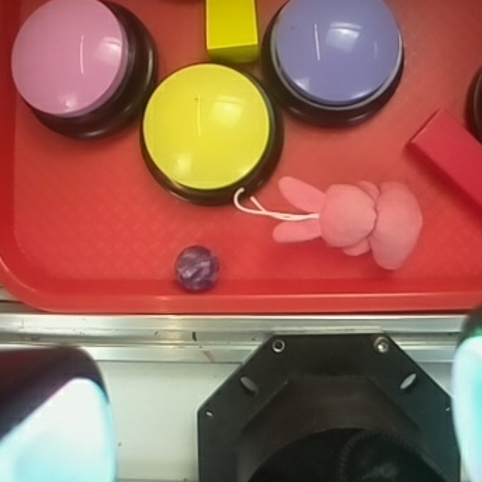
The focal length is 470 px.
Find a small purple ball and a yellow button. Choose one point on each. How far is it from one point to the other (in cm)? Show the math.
Small purple ball: at (196, 269), depth ≈ 26.6 cm
Yellow button: at (208, 125), depth ≈ 25.1 cm
Gap across the image ≈ 8.0 cm
Depth gap = 26.6 - 25.1 = 1.5 cm
Total distance = √(gap across the image² + depth gap²) = √(8.0² + 1.5²) = 8.1 cm
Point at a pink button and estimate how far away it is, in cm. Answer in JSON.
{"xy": [73, 56], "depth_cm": 24.8}
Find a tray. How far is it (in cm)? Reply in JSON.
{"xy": [3, 219], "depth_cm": 28.0}
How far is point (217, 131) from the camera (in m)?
0.252
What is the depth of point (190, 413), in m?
0.278
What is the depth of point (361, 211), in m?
0.250
